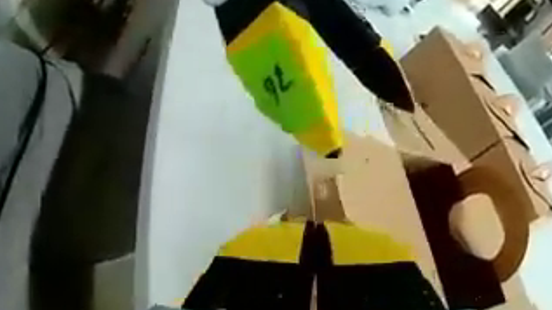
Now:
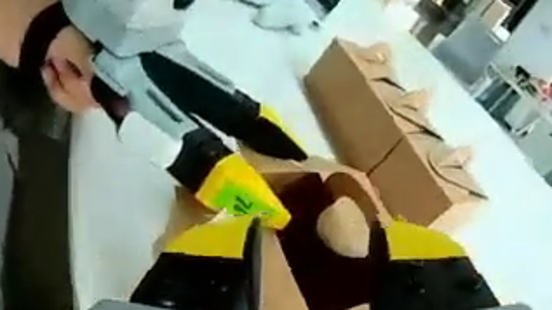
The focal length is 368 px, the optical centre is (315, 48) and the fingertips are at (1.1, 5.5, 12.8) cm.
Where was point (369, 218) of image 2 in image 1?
[504, 219]
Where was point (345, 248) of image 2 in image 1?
[476, 249]
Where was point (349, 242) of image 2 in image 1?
[481, 244]
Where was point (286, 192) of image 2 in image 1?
[416, 173]
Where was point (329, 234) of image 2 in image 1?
[463, 230]
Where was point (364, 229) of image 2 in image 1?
[499, 231]
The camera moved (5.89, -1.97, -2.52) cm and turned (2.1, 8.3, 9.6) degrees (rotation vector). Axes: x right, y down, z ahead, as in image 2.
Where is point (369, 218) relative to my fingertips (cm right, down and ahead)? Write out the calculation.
Match in image 1: (504, 219)
Lens distortion: too large to triangulate
Depth ≈ 19.4 cm
Right of the camera ≈ 3.1 cm
Down from the camera ≈ 9.8 cm
From the fingertips = (right, down, depth) − fingertips = (3.1, 9.8, 19.4) − (1.1, 5.5, 12.8) = (2.0, 4.3, 6.6) cm
Would closing now pinch that exact spot? no
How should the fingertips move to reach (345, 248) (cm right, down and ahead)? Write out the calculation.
Match in image 1: (476, 249)
Lens distortion: too large to triangulate
Depth ≈ 18.4 cm
Right of the camera ≈ 1.7 cm
Down from the camera ≈ 11.2 cm
From the fingertips = (right, down, depth) − fingertips = (1.7, 11.2, 18.4) − (1.1, 5.5, 12.8) = (0.6, 5.7, 5.6) cm
Would closing now pinch that exact spot? no
